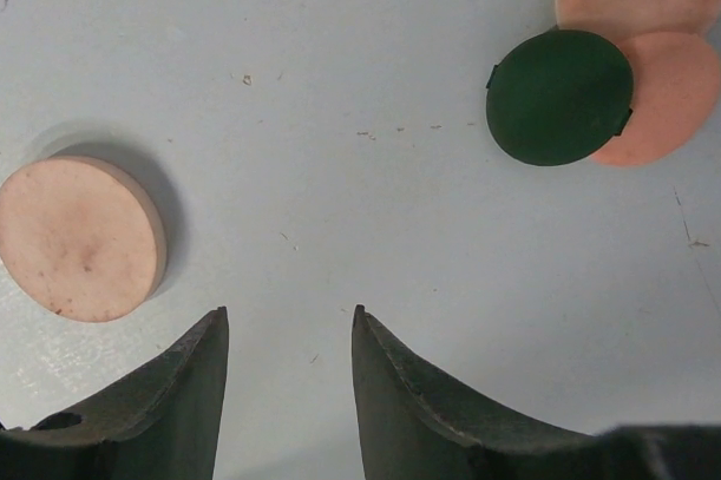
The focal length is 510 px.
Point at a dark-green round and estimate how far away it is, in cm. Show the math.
Location: (562, 79)
Opposite edges: (559, 31), (559, 164)
Span in pixels = 164 - 31 = 133 px
Actual span ≈ 5.0 cm
Depth = focal length · actual span / span in pixels = 510 · 5.0 / 133 = 19.2 cm
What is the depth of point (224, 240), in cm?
25.5
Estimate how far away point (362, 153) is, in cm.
23.0
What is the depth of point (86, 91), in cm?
23.8
